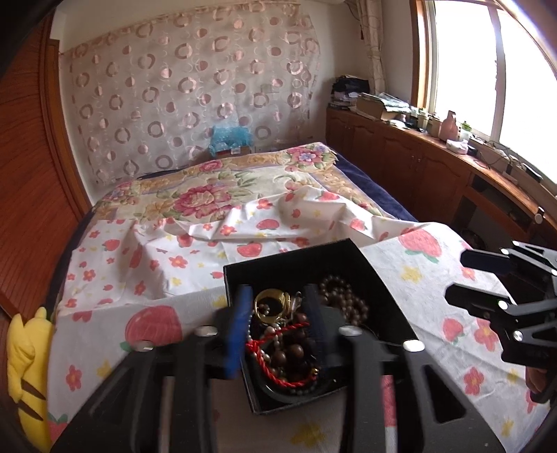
The spot at pixel <141, 283> lies at a distance from the black open box at <296, 258> of about 49.4 cm.
The straight-line distance between the spot at pixel <450, 271> and the spot at pixel <220, 104> is 192.0 cm.
Of the pair the spot at pixel <141, 283> and the spot at pixel <403, 83>, the one farther out is the spot at pixel <403, 83>.
The spot at pixel <448, 235> and the black open box at <296, 258> differ in depth, and the closer of them is the black open box at <296, 258>.
In the real scene, the spot at pixel <448, 235> and the spot at pixel <403, 83> are separated by 182.0 cm, point to point.
The difference in camera distance, the spot at pixel <317, 143> minus the spot at pixel <450, 271>, is 102.8 cm.
As the crow flies, the spot at pixel <317, 143> to the spot at pixel <298, 209> is 72.7 cm.
In this photo, of the spot at pixel <220, 104> and the spot at pixel <298, 209>, the more distant one is the spot at pixel <220, 104>.
